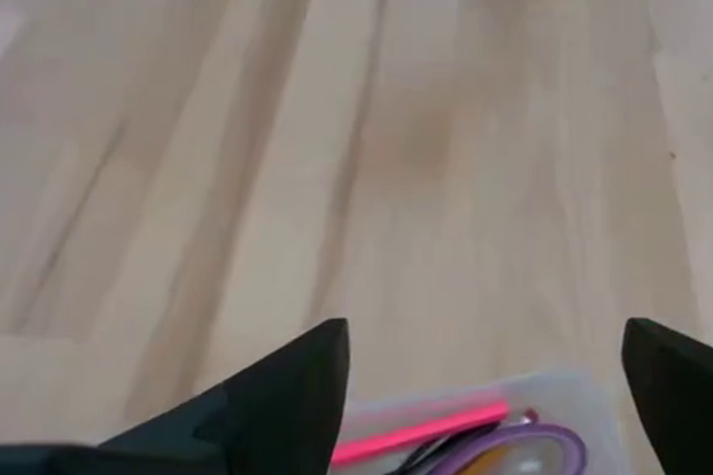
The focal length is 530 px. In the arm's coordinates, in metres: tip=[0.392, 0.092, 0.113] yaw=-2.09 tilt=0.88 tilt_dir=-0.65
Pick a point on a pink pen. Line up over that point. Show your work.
Pink pen: pixel (374, 446)
Going straight down, the gripper lands at: (419, 434)
Gap right in the picture ≈ -0.017 m
Gap up in the picture ≈ -0.004 m
Picture right, in the arm's axes = (cos(yaw), sin(yaw)) = (cos(-2.09), sin(-2.09)) = (-0.496, -0.868)
Picture up, in the arm's axes = (-sin(yaw), cos(yaw)) = (0.868, -0.496)
Move = gap right × picture right + gap up × picture up = -0.017 × (-0.496, -0.868) + (-0.004) × (0.868, -0.496) = (0.005, 0.017) m
New position = tip + move = (0.392, 0.092) + (0.005, 0.017) = (0.397, 0.109) m
Distance to move = √(0.005² + 0.017²) = 0.018 m
Lined up already (within 0.02 m)? 0.018 < 0.02, so yes
